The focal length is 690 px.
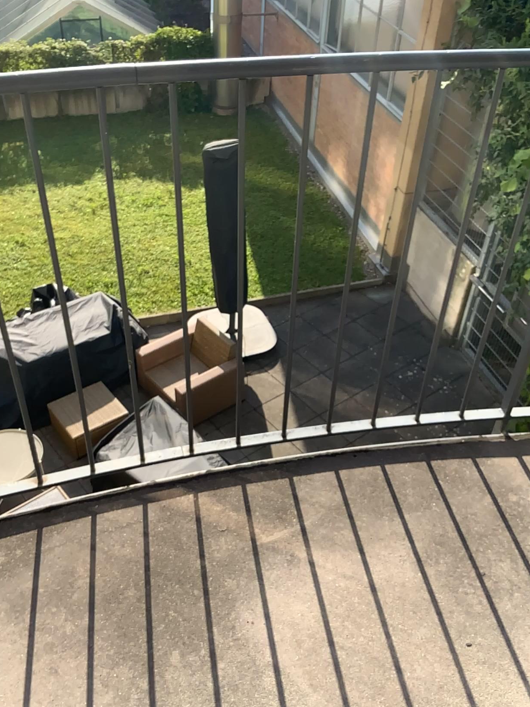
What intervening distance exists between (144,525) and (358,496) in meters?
0.54

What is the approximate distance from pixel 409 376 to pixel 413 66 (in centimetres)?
75

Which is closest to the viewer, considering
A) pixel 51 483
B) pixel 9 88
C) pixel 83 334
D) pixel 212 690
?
pixel 9 88

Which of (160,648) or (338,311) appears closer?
(160,648)

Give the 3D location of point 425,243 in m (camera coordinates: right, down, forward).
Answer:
(0.36, -0.25, 1.58)

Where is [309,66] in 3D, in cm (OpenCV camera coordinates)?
(8, -52, 126)

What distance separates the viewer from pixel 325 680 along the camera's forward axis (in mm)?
1408

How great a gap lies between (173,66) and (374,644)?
1.22m

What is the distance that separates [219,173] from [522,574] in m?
1.14

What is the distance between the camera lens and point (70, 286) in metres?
1.58

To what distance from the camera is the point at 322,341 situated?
1713mm

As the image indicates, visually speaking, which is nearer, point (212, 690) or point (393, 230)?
point (212, 690)

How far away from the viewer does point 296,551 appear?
164 centimetres

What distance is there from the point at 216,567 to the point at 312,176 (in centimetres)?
90

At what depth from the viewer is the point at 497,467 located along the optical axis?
1.88 m

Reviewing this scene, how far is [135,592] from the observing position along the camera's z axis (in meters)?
1.53

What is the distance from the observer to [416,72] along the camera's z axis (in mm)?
1325

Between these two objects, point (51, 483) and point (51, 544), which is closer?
point (51, 544)

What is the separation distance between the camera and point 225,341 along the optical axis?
1.62m

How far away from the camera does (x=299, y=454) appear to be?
73.2 inches

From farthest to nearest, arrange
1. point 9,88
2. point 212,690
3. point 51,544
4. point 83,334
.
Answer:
point 51,544
point 83,334
point 212,690
point 9,88

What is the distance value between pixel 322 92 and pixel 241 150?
0.20 metres

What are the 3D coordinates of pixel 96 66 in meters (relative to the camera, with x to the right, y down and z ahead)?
(-0.29, -0.50, 1.19)
